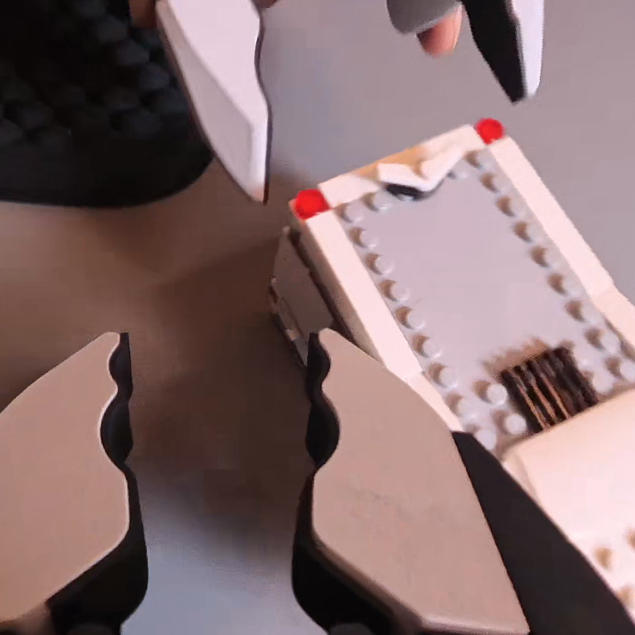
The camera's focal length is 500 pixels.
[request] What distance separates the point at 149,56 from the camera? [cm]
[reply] Roughly 21.4cm
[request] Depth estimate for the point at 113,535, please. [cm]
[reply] Roughly 6.4cm
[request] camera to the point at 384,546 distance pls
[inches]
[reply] Roughly 2.8in
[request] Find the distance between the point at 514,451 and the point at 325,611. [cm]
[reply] Roughly 6.5cm
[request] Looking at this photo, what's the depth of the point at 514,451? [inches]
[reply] Roughly 4.7in
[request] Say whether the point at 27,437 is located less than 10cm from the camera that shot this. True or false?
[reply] True
